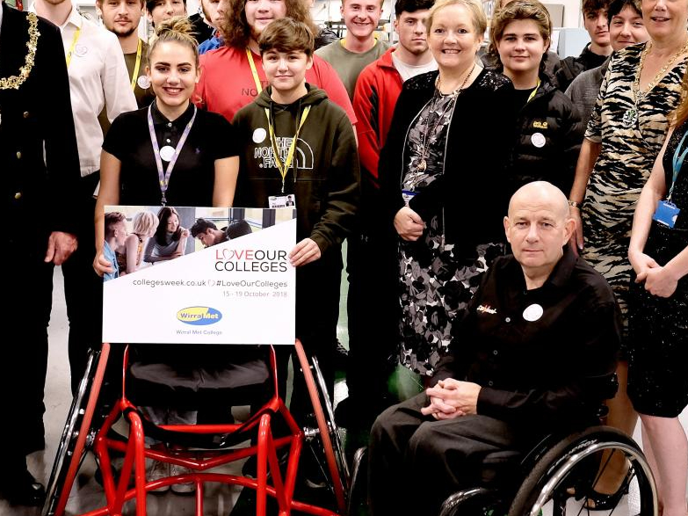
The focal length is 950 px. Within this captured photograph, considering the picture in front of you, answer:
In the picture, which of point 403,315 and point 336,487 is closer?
point 336,487

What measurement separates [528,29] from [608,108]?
0.36 metres

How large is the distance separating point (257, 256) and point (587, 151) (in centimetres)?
122

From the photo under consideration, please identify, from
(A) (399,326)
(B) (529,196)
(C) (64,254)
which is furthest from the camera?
(A) (399,326)

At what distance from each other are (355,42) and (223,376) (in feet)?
6.08

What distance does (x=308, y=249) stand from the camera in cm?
281

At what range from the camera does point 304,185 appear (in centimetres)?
302

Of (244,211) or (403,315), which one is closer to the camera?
(244,211)

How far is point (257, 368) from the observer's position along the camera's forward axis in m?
2.70

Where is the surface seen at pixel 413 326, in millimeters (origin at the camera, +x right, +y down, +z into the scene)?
(232, 232, 3225)

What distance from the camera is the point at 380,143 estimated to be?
3.55m

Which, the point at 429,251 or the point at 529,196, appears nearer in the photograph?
the point at 529,196

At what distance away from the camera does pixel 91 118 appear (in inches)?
125

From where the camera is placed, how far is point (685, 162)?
2.70 m

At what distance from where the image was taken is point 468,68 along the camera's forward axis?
3005 millimetres

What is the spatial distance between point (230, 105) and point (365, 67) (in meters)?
0.76

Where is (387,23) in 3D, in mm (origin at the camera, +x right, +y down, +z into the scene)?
(585, -3255, 13275)

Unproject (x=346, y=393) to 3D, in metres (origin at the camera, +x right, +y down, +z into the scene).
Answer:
(0.01, 0.58, 4.08)

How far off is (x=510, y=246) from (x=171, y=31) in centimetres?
122

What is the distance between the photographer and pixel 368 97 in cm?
355

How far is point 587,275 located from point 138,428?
1.22m

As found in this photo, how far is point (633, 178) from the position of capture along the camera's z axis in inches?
117

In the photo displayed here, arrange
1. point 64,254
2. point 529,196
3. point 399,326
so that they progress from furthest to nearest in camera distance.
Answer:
point 399,326
point 64,254
point 529,196
